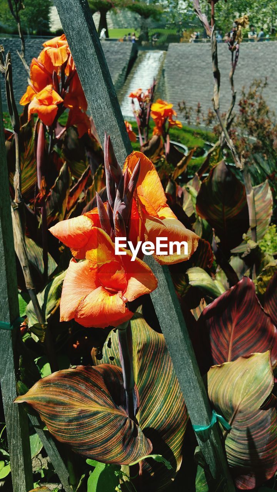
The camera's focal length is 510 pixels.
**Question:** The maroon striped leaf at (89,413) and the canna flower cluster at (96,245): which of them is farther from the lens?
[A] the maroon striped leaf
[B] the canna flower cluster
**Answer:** [A] the maroon striped leaf

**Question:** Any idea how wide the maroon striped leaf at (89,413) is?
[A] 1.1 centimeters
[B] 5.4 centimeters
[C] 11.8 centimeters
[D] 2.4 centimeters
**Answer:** [C] 11.8 centimeters

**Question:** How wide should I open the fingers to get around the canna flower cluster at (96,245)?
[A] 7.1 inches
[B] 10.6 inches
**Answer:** [A] 7.1 inches

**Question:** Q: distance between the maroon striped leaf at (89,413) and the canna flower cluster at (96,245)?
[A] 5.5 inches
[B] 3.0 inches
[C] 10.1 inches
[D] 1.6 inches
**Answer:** [C] 10.1 inches

